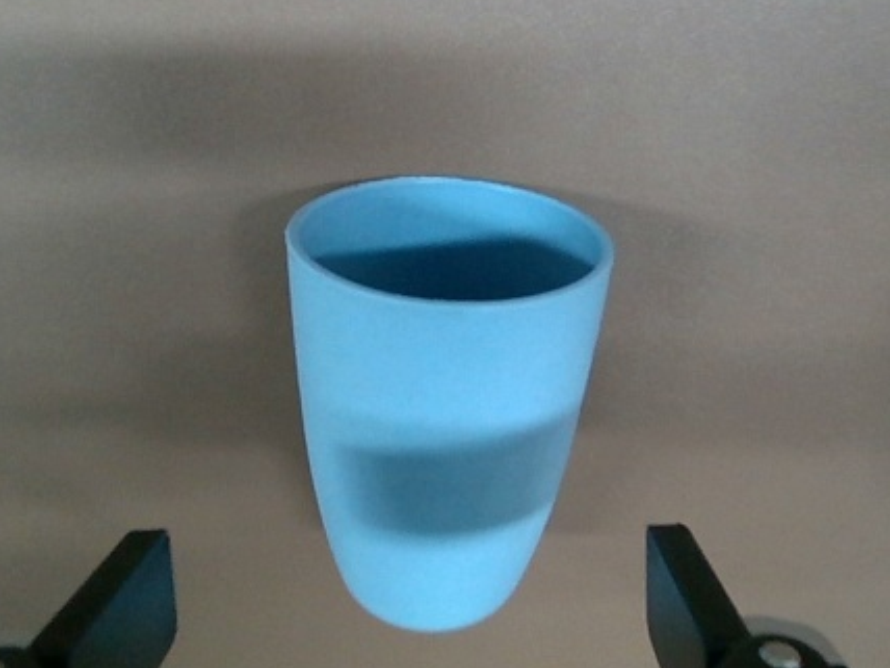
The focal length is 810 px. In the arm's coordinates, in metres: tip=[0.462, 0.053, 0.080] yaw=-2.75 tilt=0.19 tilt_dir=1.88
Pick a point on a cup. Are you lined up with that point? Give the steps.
Cup: pixel (406, 456)
Going straight down, the gripper lands at: (419, 468)
Offset right in the picture ≈ -0.003 m
Offset up in the picture ≈ 0.002 m
Picture right, in the arm's axes = (cos(yaw), sin(yaw)) = (cos(-2.75), sin(-2.75)) = (-0.924, -0.382)
Picture up, in the arm's axes = (-sin(yaw), cos(yaw)) = (0.382, -0.924)
Move = offset right * picture right + offset up * picture up = -0.003 * (-0.924, -0.382) + 0.002 * (0.382, -0.924) = (0.004, -0.001) m
Target = tip + move = (0.462, 0.053) + (0.004, -0.001) = (0.466, 0.052) m
Length of the move = sqrt(0.004^2 + (-0.001)^2) = 0.004 m
Lined up (within 0.02 m)? 0.004 < 0.02, so yes
